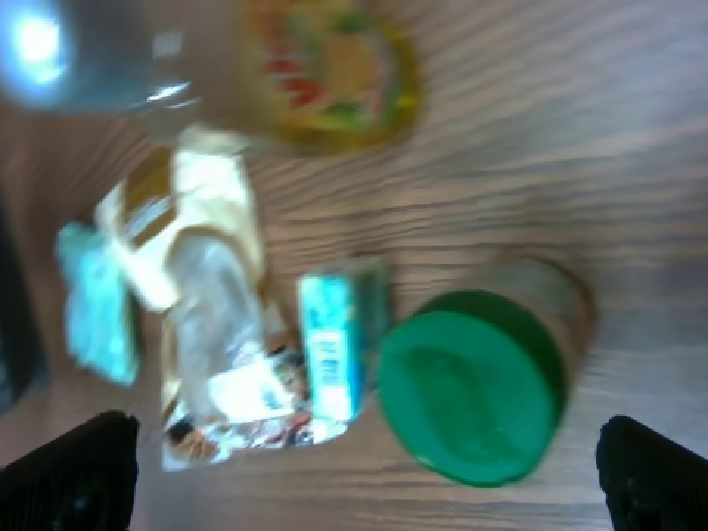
If the wrist turned the camera toward the green-lidded jar, would it be turning left or right?
Answer:
right
If you stood in front of the camera facing into its lens, which hand would be on the side of the green-lidded jar: left or right?
Answer:
left
